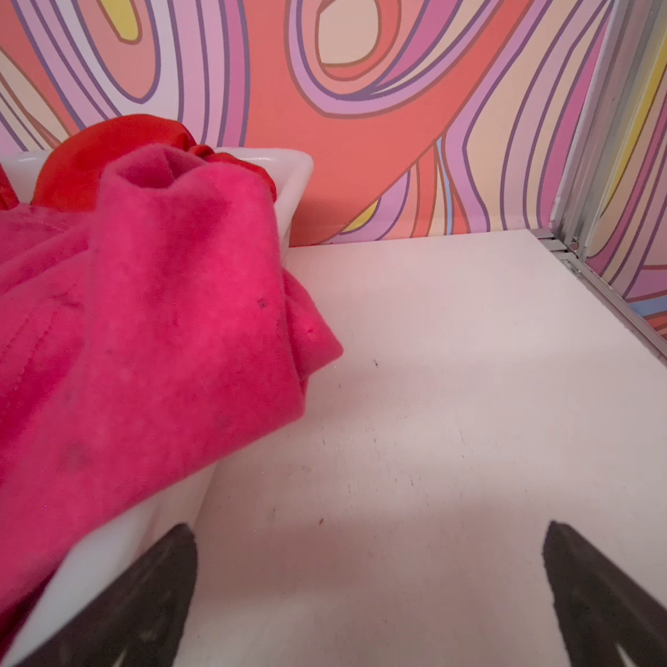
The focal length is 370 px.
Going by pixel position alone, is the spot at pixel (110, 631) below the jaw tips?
Yes.
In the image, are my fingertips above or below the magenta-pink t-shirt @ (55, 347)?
The fingertips appear below the magenta-pink t-shirt @ (55, 347) in the image.
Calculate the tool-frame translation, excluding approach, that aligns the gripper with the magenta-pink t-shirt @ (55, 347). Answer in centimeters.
It's 10.6 cm to the left and 2.5 cm up.
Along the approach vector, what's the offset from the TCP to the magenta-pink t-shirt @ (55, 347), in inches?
It's 2.0 in.
